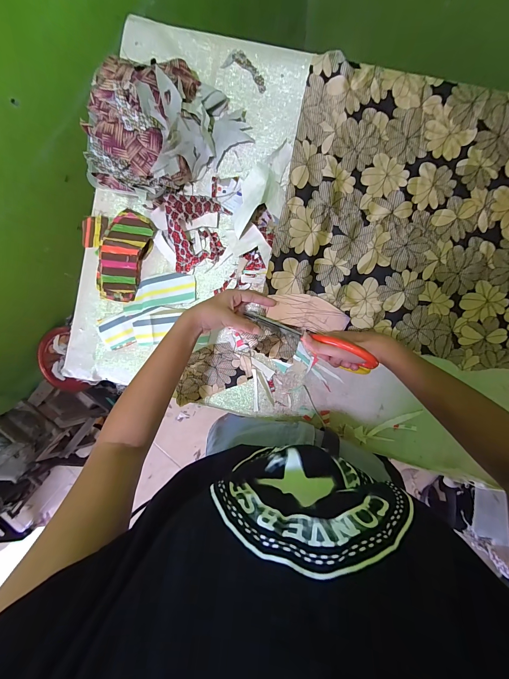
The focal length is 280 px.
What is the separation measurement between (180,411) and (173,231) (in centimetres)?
100.5

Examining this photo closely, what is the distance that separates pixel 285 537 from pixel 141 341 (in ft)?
1.31

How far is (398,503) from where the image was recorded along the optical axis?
0.23 metres

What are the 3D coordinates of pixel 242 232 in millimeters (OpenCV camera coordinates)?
(-20, -174, 450)

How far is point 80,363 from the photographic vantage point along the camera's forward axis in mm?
510

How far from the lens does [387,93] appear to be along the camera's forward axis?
0.43 meters

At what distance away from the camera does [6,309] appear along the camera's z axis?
0.88 m

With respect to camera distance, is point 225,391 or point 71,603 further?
point 225,391

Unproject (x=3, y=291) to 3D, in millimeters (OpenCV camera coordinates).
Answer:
(-740, -141, 819)

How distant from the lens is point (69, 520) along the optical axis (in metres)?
0.22

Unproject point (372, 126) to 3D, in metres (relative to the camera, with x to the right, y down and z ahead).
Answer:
(0.184, -0.333, 0.435)

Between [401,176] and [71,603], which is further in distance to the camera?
[401,176]

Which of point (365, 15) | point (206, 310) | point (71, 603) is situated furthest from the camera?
point (365, 15)

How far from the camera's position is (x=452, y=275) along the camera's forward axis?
44.3 centimetres

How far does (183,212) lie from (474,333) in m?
0.51

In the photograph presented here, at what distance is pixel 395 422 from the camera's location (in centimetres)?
47.2

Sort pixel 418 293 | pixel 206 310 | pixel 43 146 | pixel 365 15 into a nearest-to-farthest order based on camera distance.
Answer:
1. pixel 206 310
2. pixel 418 293
3. pixel 43 146
4. pixel 365 15

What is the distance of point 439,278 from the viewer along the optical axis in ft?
1.46

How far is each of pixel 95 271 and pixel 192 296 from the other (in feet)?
0.58

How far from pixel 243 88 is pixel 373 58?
854mm

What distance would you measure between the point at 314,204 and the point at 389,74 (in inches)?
8.55

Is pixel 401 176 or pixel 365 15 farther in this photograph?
pixel 365 15

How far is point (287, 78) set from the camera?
1.440 ft
